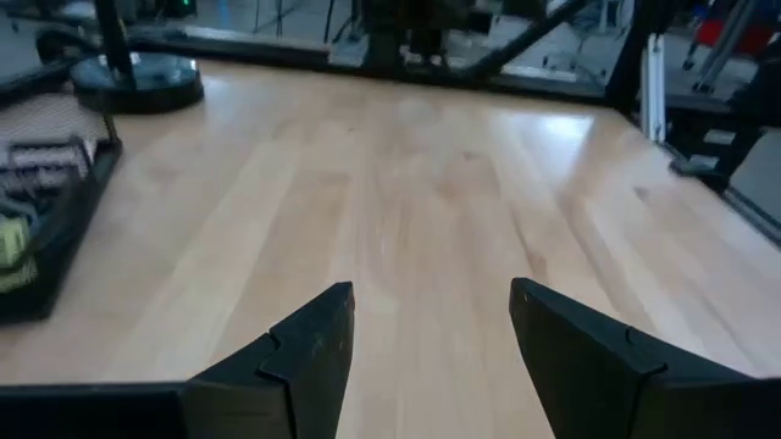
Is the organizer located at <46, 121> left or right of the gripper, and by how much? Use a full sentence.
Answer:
The left/right displacement of the organizer located at <46, 121> relative to the tool tip is 0.339 m to the left.
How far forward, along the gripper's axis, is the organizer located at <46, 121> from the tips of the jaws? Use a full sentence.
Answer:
To be level with the organizer located at <46, 121>, the gripper must still advance 0.282 m.
